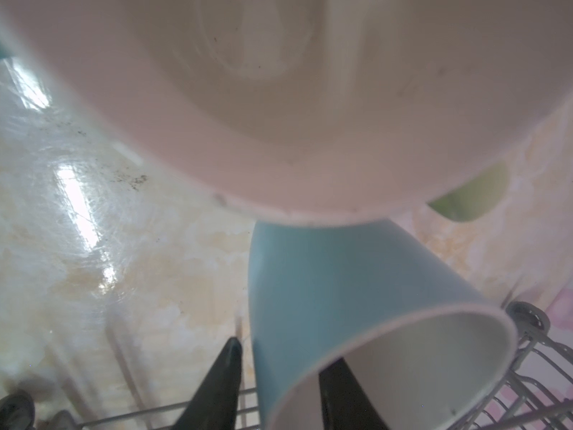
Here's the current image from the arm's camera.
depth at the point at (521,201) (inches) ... 8.1
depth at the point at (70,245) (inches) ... 5.2
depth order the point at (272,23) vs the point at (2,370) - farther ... point at (2,370)
